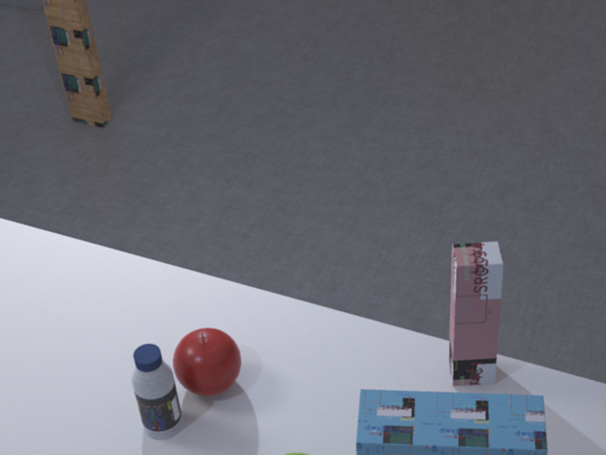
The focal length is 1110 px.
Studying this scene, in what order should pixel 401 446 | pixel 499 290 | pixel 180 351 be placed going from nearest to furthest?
pixel 401 446
pixel 499 290
pixel 180 351

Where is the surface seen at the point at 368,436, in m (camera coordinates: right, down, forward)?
(0.058, 0.186, 0.987)

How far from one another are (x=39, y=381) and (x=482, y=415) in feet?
1.914

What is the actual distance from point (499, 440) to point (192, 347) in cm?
41.4

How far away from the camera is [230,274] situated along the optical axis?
2.651 m

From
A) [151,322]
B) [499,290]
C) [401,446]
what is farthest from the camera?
[151,322]

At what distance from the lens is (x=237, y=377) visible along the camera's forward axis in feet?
4.210

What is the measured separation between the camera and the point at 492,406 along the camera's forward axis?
1.004 meters

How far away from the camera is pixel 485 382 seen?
127.8 cm

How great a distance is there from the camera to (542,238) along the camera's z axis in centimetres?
267.4

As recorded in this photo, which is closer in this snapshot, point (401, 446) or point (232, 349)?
point (401, 446)

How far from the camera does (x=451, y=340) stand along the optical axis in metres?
1.263

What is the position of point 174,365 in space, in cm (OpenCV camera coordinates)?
(-14.7, 15.8, 127.1)

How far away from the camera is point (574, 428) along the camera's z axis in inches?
48.23

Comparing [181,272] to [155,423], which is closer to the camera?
[155,423]

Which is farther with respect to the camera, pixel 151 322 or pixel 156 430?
pixel 151 322

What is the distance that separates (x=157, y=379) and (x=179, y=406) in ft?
0.212

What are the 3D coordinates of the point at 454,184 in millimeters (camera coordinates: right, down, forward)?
(391, -110, 2851)

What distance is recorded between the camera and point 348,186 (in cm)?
287.6

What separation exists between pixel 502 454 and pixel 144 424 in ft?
1.464

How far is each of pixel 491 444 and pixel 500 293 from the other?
0.813 feet

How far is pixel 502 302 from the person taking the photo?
2.522m

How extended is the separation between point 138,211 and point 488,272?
70.90 inches
